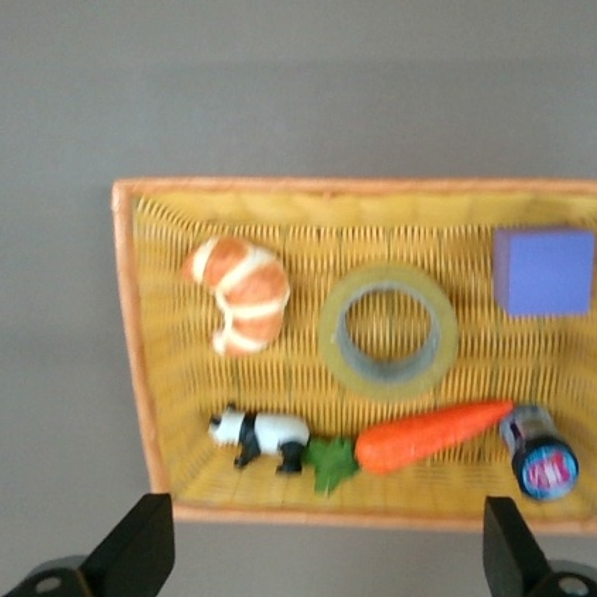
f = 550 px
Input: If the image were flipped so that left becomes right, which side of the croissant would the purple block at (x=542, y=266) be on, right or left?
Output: Left
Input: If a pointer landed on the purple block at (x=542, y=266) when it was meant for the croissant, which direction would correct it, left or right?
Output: Left
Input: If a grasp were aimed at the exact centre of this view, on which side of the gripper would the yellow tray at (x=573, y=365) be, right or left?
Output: Right
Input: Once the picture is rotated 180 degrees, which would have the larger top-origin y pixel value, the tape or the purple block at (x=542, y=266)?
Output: The purple block
